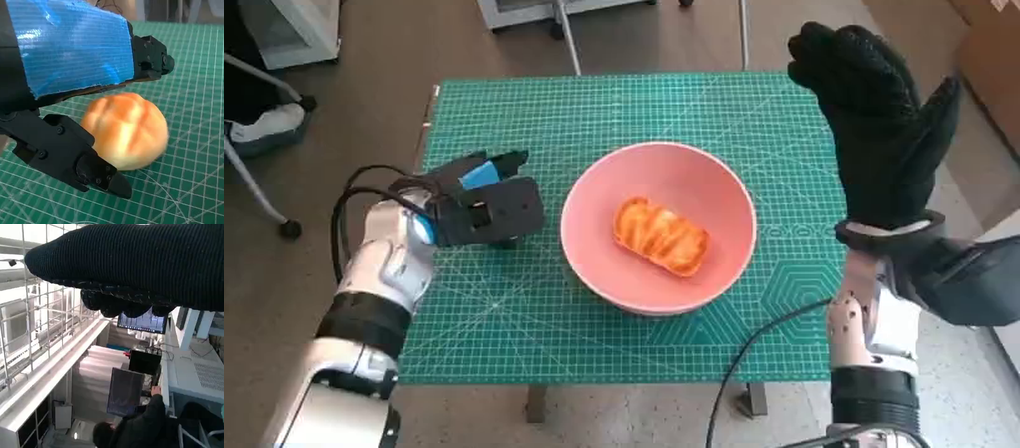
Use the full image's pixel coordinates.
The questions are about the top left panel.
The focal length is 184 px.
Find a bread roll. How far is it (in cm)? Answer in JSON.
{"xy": [125, 129], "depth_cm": 14.2}
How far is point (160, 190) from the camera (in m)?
0.15
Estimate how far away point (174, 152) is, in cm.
17.3
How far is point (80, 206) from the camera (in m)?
0.15
